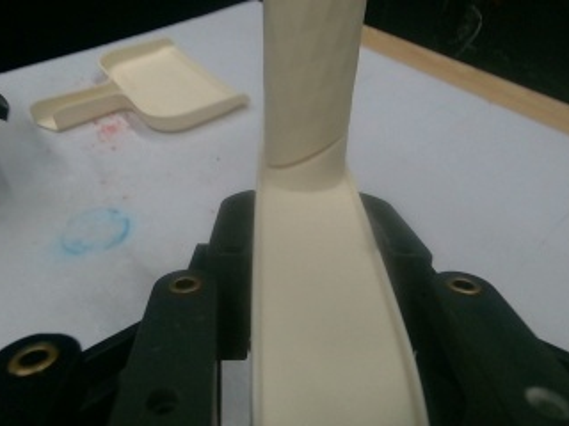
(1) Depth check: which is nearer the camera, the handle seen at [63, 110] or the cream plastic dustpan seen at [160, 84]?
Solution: the handle
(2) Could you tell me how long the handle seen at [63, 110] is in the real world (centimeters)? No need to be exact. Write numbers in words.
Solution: eight centimetres
